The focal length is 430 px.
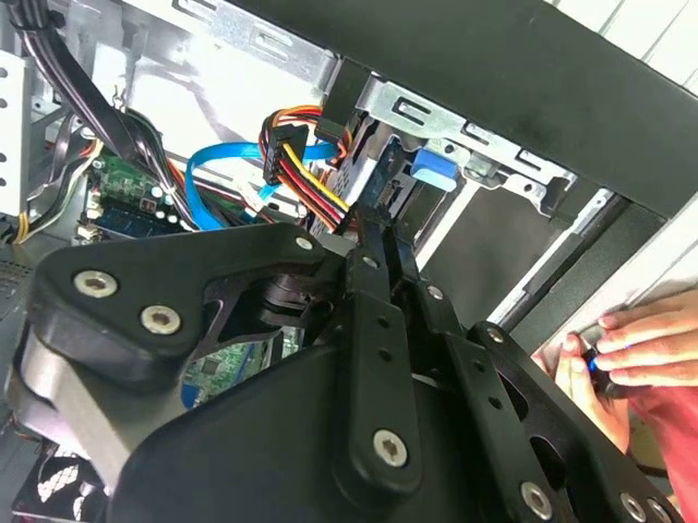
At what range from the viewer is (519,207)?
0.745 feet

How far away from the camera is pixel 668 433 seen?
1.980 ft

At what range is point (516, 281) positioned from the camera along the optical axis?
7.39 inches

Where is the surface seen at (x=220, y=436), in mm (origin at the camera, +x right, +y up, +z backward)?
(-19, -26, -63)

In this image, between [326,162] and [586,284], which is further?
[326,162]

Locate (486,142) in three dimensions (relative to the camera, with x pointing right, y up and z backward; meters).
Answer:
(0.047, 0.039, -0.144)

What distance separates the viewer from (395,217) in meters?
0.178

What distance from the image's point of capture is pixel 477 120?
135 millimetres

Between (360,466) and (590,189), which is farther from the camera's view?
(590,189)

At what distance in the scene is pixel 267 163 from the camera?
16.2 centimetres

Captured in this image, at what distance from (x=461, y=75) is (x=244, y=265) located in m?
0.085

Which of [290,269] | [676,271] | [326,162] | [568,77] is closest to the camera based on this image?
[290,269]

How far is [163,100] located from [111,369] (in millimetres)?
279

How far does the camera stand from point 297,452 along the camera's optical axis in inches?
2.61

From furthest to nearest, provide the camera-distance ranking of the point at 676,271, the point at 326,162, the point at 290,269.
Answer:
the point at 676,271 → the point at 326,162 → the point at 290,269

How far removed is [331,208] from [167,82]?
7.94 inches

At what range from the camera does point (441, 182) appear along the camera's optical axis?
0.159m

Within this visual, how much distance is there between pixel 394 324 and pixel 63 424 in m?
0.066

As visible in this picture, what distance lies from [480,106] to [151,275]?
0.349ft

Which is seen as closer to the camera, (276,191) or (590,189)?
(590,189)

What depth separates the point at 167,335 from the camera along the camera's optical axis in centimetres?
7.0

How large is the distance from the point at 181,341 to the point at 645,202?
16.0 centimetres

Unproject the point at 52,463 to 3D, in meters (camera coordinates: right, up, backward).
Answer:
(-0.241, -0.168, -0.349)
